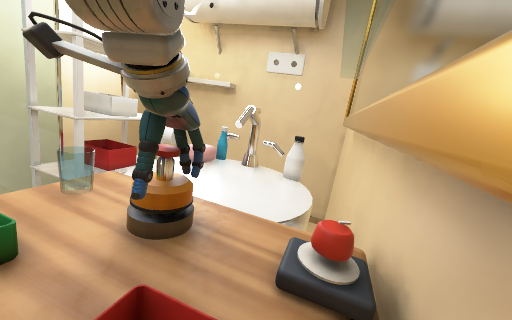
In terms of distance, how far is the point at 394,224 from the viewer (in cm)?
31.6

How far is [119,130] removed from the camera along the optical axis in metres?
2.480

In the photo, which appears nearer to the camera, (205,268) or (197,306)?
(197,306)

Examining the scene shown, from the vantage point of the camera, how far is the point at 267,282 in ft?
0.907

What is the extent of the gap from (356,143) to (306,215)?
23.62 inches

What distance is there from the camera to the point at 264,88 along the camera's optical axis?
92.30 inches

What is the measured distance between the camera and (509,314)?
0.119 meters

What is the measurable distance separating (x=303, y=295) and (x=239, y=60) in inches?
97.07

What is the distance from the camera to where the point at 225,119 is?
2549 millimetres

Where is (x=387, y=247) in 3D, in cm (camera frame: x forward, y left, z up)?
(32.3, -18.9, -12.6)

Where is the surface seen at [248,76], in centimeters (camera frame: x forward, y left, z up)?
(238.2, 8.0, 88.8)

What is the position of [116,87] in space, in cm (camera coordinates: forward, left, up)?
(233.7, 145.5, 75.6)

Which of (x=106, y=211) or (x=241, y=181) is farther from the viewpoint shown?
(x=241, y=181)

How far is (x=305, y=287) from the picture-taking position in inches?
9.91

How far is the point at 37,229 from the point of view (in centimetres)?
30.3

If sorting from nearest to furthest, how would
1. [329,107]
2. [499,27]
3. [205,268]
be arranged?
[499,27] < [205,268] < [329,107]

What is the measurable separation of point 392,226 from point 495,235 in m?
0.195

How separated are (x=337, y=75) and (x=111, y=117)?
188.4 centimetres

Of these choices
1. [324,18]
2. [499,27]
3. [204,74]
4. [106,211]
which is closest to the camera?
[499,27]

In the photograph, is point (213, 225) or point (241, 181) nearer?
point (213, 225)

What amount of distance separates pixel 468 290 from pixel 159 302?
0.748 ft

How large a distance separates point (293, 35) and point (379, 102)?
83.71 inches

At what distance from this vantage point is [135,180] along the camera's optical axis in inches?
10.34
